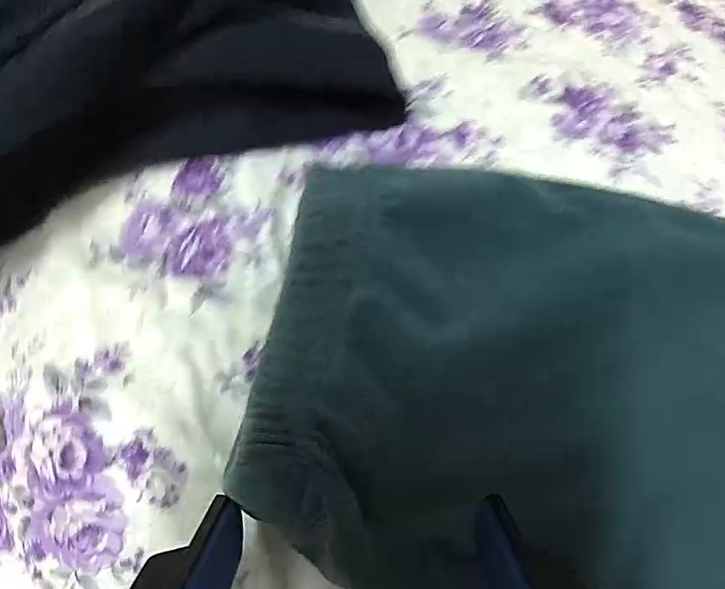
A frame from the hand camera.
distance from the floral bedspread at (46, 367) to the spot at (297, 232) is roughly 88 mm
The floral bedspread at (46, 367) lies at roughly 136 mm from the camera.
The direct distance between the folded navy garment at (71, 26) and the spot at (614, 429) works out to 198 mm.
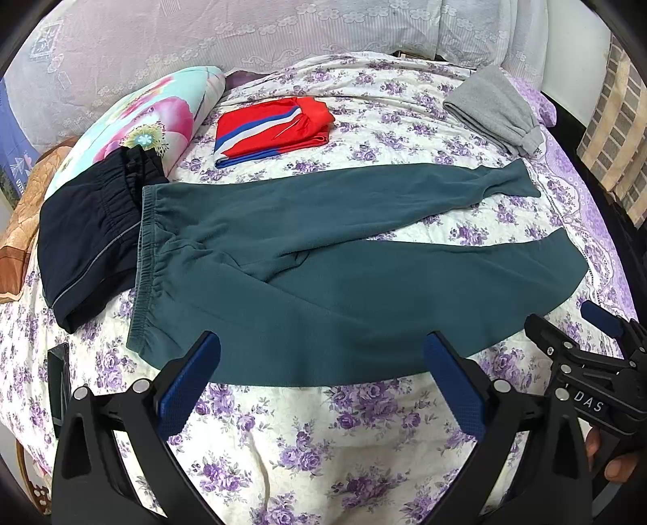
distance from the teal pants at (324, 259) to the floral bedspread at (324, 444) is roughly 196 mm
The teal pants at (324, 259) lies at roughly 282 mm from the camera.
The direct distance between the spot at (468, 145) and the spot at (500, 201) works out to 175 mm.
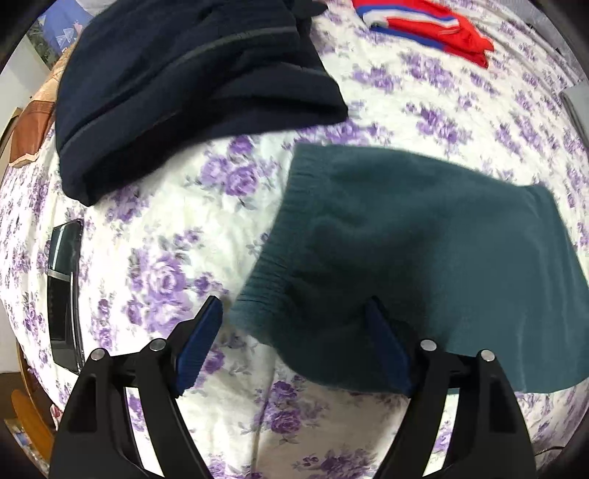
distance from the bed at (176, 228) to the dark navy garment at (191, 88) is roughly 84 mm
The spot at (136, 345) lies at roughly 110 mm from the camera.
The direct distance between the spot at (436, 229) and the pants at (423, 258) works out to 20 mm.
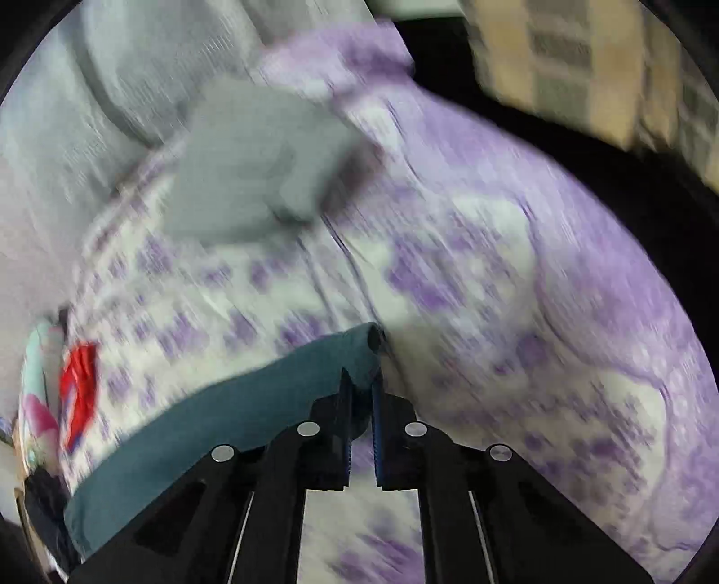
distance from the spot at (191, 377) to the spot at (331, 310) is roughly 161 mm
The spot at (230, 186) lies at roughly 248 mm from the camera.
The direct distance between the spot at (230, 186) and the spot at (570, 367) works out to 333 mm.
